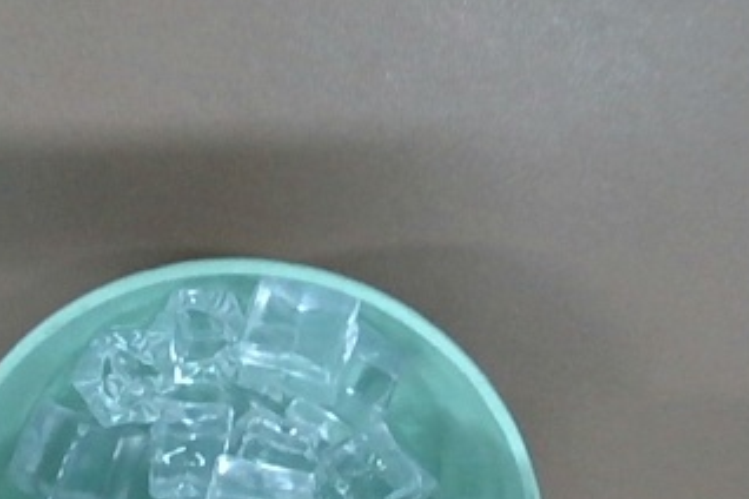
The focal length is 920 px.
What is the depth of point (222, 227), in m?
0.25
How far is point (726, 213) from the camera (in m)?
0.25
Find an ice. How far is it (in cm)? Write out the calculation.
Pixel: (300, 335)
Edge pixels: (245, 328), (350, 352)
Span in pixels = sqrt((350 - 245)^2 + (352 - 328)^2) = 108 px
True span ≈ 2.6 cm
Distance = focal length * true span / span in pixels = 920 * 2.6 / 108 = 22.1 cm
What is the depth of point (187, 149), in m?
0.24
